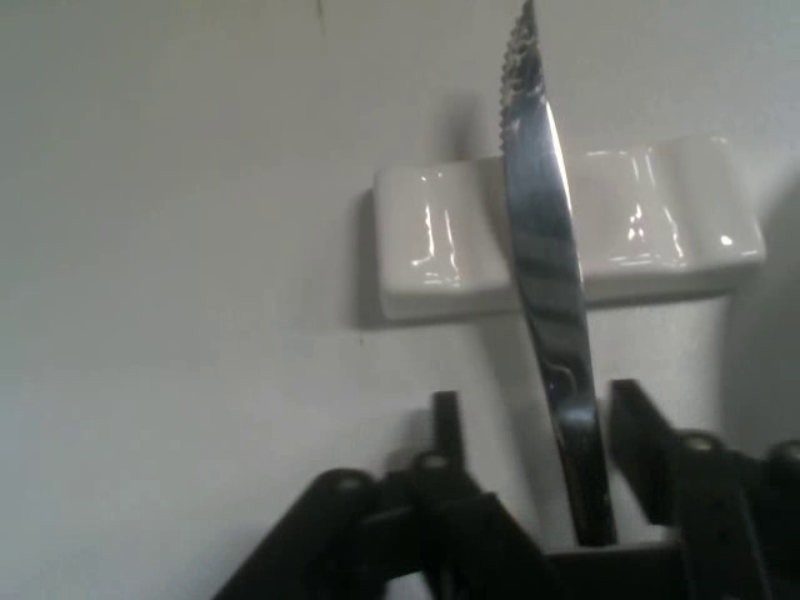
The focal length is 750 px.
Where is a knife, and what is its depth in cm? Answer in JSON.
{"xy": [538, 190], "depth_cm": 19.9}
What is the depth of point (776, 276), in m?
0.220
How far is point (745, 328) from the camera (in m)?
0.216
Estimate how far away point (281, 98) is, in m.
0.239
